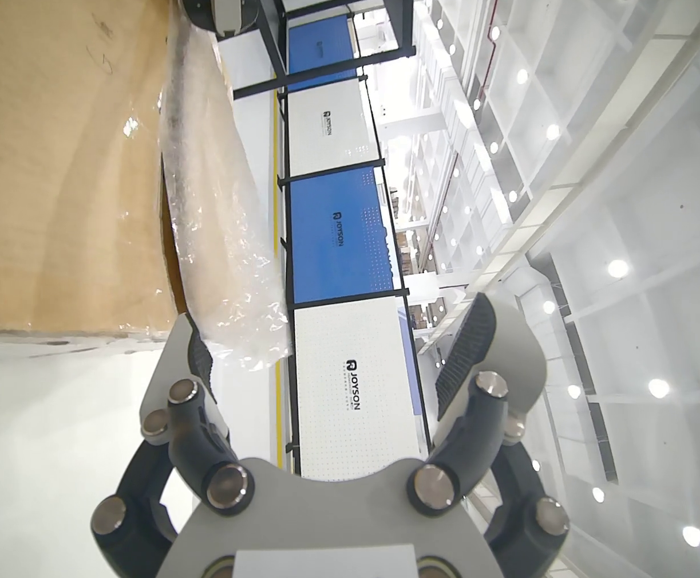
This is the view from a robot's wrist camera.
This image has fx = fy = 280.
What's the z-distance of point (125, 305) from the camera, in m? approximately 0.135 m
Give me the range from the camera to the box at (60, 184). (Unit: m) approximately 0.109 m
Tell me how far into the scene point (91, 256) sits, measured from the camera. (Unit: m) approximately 0.121 m
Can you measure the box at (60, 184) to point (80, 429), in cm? approximately 26.6 cm
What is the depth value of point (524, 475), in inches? approximately 2.8 in
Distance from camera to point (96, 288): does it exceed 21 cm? no
